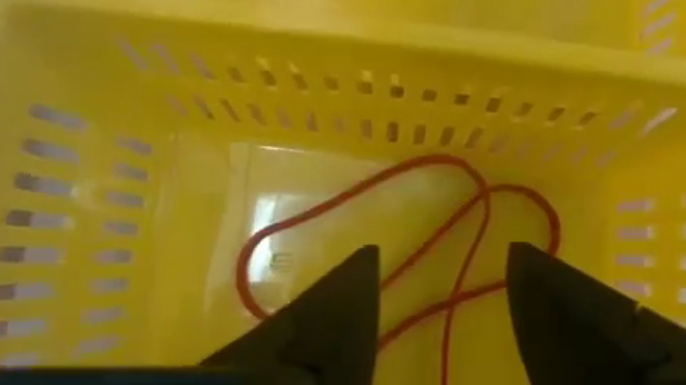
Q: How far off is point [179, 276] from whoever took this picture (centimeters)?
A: About 14.3 cm.
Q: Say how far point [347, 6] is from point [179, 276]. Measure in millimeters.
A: Around 92 mm, point to point.
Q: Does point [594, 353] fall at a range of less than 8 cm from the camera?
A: Yes.
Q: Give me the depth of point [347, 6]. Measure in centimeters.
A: It's roughly 15.1 cm from the lens.
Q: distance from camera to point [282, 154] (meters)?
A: Looks like 0.145 m.
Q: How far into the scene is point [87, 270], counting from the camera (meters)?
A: Point [87, 270] sits about 0.123 m away.
